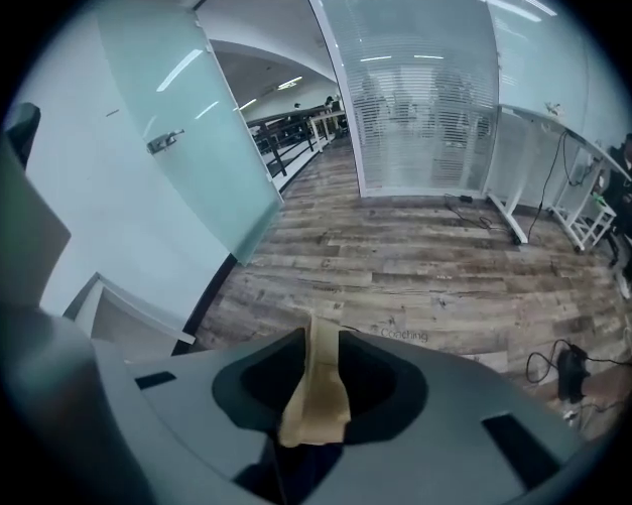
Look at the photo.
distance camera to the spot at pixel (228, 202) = 1128 millimeters.
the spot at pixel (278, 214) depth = 1734 millimeters.
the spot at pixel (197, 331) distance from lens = 930 millimeters.
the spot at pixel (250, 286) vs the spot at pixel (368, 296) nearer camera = The spot at pixel (368, 296).
